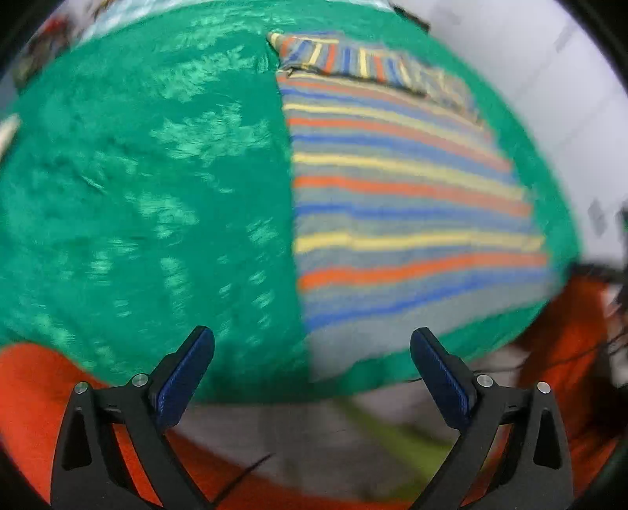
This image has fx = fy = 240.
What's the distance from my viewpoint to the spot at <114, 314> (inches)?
4.6 inches.
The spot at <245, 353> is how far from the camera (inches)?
5.3 inches.
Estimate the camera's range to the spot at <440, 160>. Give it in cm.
23.1 centimetres.
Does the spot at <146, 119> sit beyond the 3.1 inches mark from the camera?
Yes.
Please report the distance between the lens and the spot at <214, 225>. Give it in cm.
15.3 centimetres.
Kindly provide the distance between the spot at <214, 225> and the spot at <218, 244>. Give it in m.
0.014 metres.
